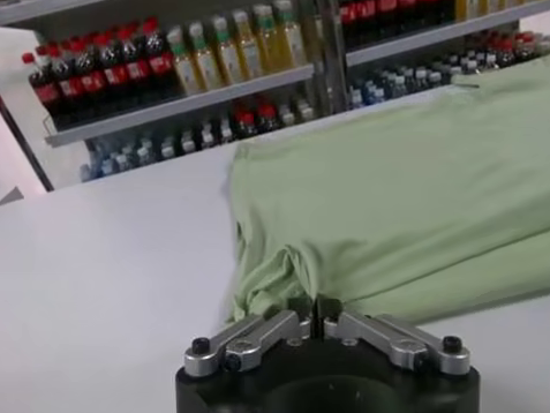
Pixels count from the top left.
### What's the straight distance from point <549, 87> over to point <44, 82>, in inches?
51.3 inches

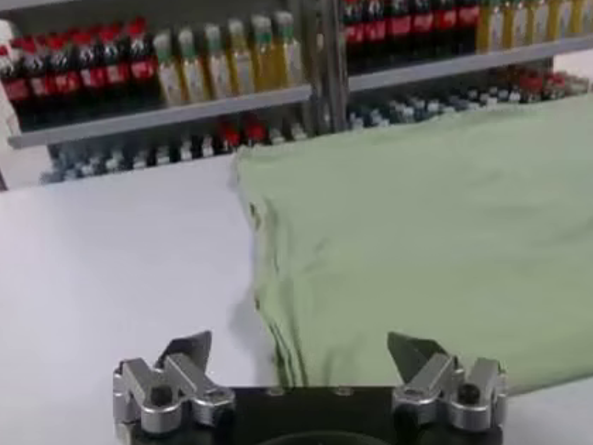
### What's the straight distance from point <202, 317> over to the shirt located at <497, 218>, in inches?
10.2 inches

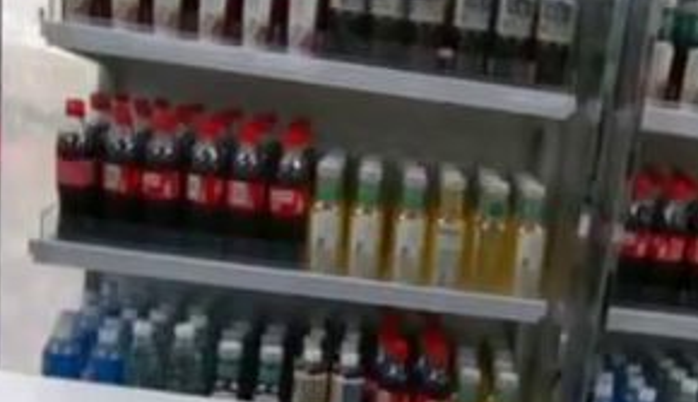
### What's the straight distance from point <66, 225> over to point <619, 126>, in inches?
37.6 inches

